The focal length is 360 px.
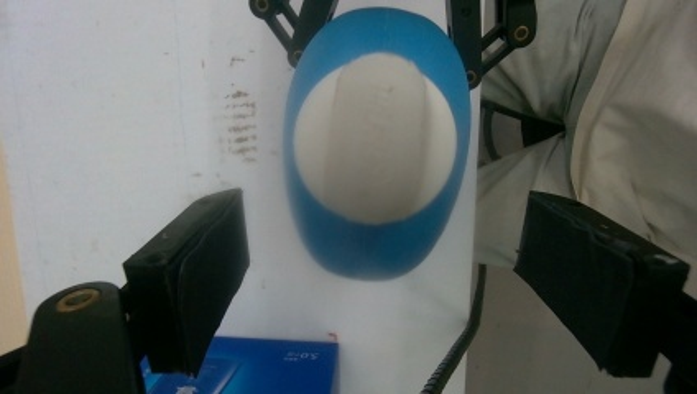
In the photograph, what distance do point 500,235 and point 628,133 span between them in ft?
0.615

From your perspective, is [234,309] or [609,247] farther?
[234,309]

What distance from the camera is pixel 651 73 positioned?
37.9 centimetres

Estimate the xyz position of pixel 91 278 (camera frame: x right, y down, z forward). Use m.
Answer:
(-0.288, 0.091, 0.396)

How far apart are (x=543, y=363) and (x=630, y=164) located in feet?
2.839

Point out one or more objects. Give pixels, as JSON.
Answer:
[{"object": "white cap", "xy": [375, 138]}]

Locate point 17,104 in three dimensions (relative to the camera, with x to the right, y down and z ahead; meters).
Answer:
(-0.348, -0.098, 0.372)

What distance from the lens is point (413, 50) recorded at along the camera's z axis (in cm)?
8.8

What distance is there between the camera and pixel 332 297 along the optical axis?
1.260 feet

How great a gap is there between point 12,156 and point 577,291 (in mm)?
516

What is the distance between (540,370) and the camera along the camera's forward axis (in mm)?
1050

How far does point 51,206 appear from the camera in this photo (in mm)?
386

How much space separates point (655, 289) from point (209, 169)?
0.370 m

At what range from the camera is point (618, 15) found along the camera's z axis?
0.411 metres

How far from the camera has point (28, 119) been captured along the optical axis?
374 millimetres

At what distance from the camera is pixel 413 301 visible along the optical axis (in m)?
0.380

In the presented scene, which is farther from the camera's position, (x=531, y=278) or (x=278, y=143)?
(x=278, y=143)

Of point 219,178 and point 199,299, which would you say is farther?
point 219,178
